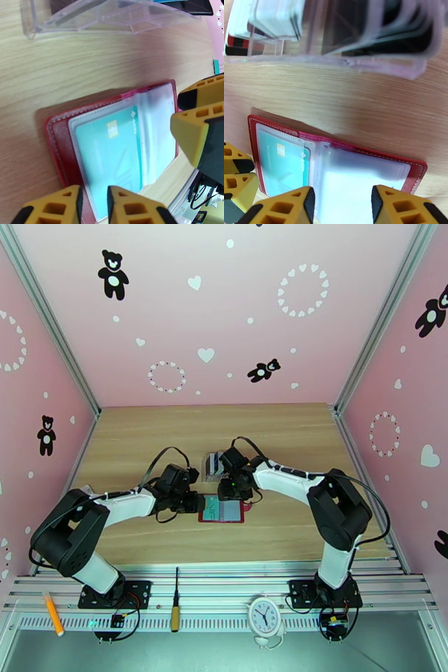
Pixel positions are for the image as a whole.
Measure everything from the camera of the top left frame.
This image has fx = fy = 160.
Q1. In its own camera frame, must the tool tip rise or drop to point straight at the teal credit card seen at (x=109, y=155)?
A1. Up.

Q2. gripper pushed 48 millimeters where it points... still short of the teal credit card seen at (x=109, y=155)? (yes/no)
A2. No.

